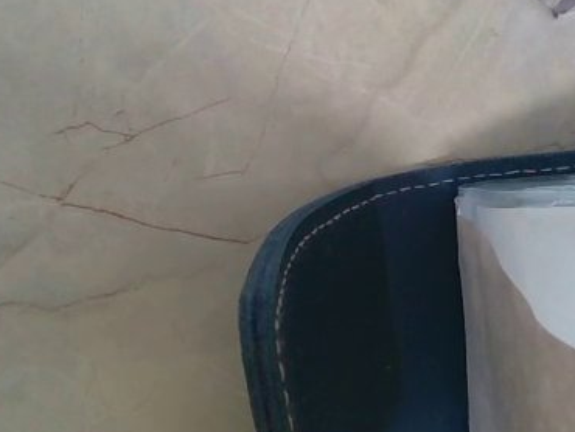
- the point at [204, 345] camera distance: 10.6 centimetres
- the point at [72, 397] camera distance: 10.0 centimetres
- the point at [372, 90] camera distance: 10.8 centimetres
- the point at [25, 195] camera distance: 9.3 centimetres
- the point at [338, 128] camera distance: 10.7 centimetres
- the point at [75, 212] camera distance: 9.5 centimetres
